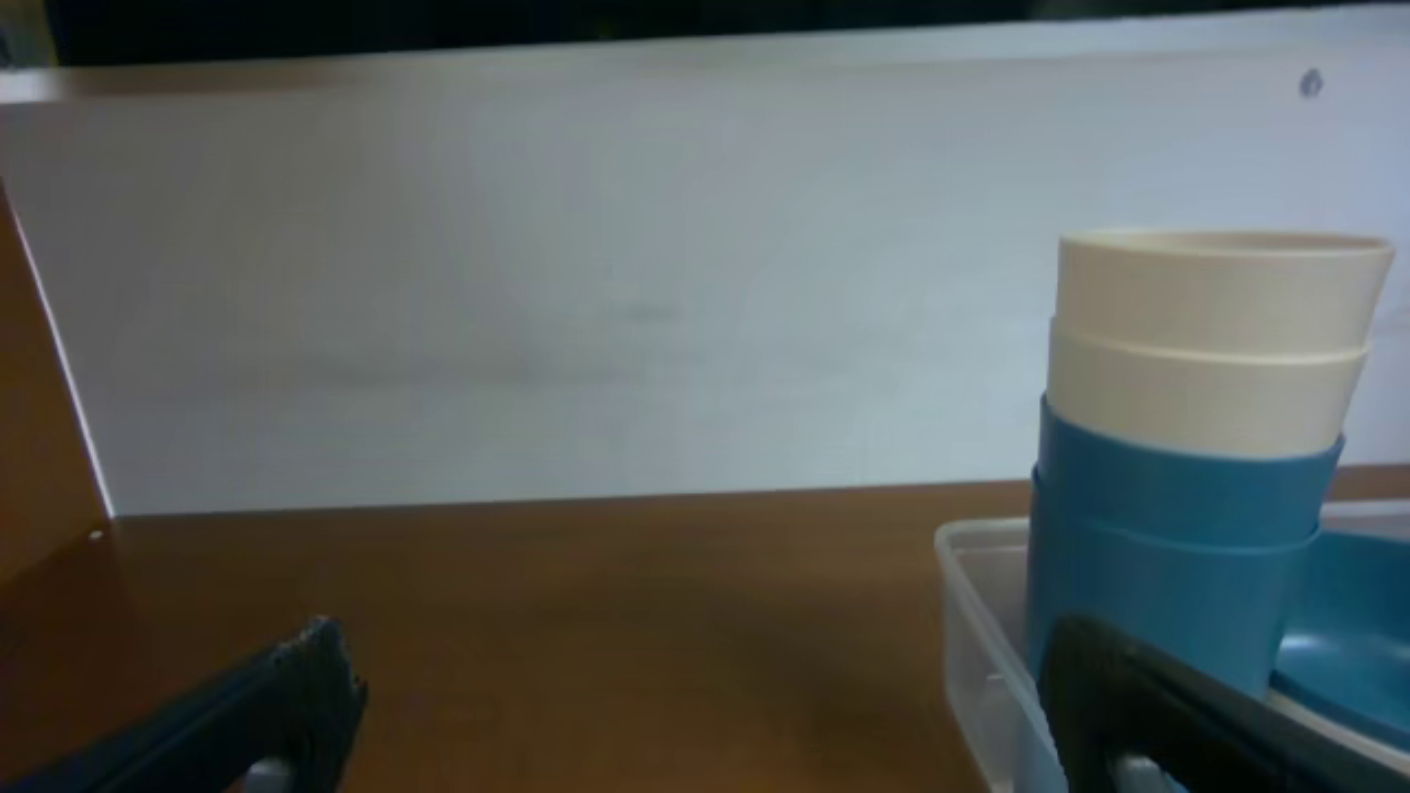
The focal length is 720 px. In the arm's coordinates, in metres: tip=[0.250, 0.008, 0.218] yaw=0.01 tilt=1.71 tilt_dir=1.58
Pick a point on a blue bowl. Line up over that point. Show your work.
Blue bowl: pixel (1181, 496)
Going straight down, the gripper lands: below the picture
Error right in the picture: about 0.149 m
Error up in the picture: about 0.124 m
Picture right, in the arm's axes = (cos(yaw), sin(yaw)) = (cos(0.01), sin(0.01)) = (1.000, 0.010)
Picture up, in the arm's axes = (-sin(yaw), cos(yaw)) = (-0.010, 1.000)
Move = error right * picture right + error up * picture up = 0.149 * (1.000, 0.010) + 0.124 * (-0.010, 1.000) = (0.148, 0.125) m
Goal = tip + move = (0.250, 0.008) + (0.148, 0.125) = (0.398, 0.133) m
Distance to move = sqrt(0.148^2 + 0.125^2) = 0.194 m
Lined up already (within 0.02 m)? 0.194 >= 0.02, so no
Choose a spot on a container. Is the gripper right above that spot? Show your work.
Container: pixel (1201, 404)
Going straight down, the gripper lands: below the picture
Error right in the picture: about 0.149 m
Error up in the picture: about 0.124 m
Picture right, in the arm's axes = (cos(yaw), sin(yaw)) = (cos(0.01), sin(0.01)) = (1.000, 0.010)
Picture up, in the arm's axes = (-sin(yaw), cos(yaw)) = (-0.010, 1.000)
Move = error right * picture right + error up * picture up = 0.149 * (1.000, 0.010) + 0.124 * (-0.010, 1.000) = (0.148, 0.125) m
Goal = tip + move = (0.250, 0.008) + (0.148, 0.125) = (0.398, 0.133) m
Distance to move = sqrt(0.148^2 + 0.125^2) = 0.194 m
Lined up (within 0.02 m)? 0.194 >= 0.02, so no
